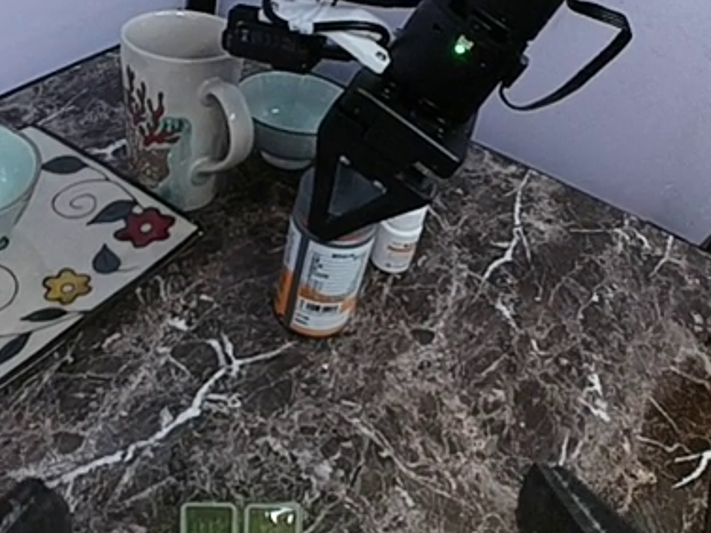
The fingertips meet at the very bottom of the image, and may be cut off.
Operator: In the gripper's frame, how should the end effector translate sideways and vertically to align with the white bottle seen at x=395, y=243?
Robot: 8 cm right and 15 cm down
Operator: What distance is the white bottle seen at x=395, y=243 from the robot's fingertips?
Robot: ~39 cm
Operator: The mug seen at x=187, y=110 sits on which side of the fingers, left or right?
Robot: left
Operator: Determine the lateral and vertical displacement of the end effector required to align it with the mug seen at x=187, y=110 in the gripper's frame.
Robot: 7 cm left and 6 cm down
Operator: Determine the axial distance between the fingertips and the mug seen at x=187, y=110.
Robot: ~36 cm
